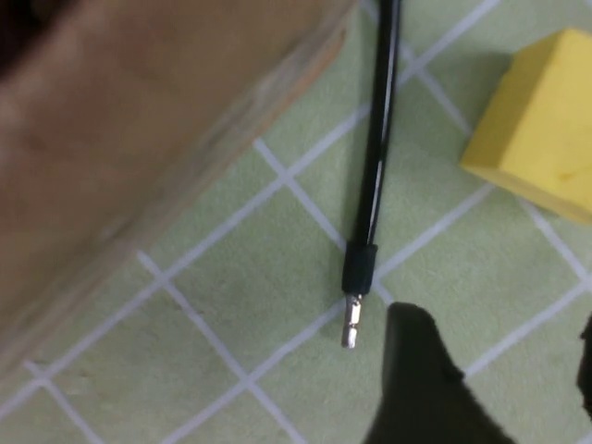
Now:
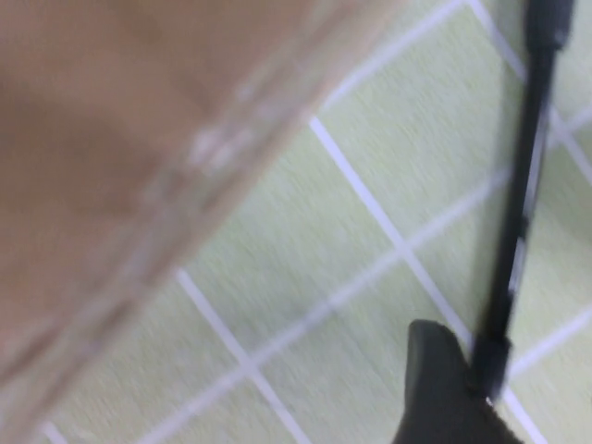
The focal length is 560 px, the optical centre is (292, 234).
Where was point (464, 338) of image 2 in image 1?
[344, 250]
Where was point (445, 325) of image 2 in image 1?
[325, 239]
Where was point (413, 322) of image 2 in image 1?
on the gripper
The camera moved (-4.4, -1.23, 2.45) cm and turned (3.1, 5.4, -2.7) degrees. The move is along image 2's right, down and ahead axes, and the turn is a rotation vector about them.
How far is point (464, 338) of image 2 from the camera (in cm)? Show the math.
Match in image 1: (344, 250)
Lens distortion: small
Corrected for the turn = (344, 250) rotated by (-3.1, -5.4, 2.7) degrees = (290, 281)
Parallax in x = 290 - 464 = -174 px
Pixels from centre = 290 - 292 = -2 px
Depth = (focal length × move right - pixels from centre × move ahead) / parallax = (560 × (-4.4) - (-2) × 2.45) / (-174) = (-2464 - (-4.9)) / (-174) = -2459.1 / (-174) = 14.1 cm
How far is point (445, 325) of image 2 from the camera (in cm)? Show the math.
Match in image 1: (325, 239)
Lens distortion: small
Corrected for the turn = (325, 239) rotated by (-3.1, -5.4, 2.7) degrees = (271, 270)
Parallax in x = 271 - 445 = -174 px
Pixels from centre = 271 - 292 = -21 px
Depth = (focal length × move right - pixels from centre × move ahead) / parallax = (560 × (-4.4) - (-21) × 2.45) / (-174) = (-2464 - (-51.45)) / (-174) = -2412.55 / (-174) = 13.9 cm
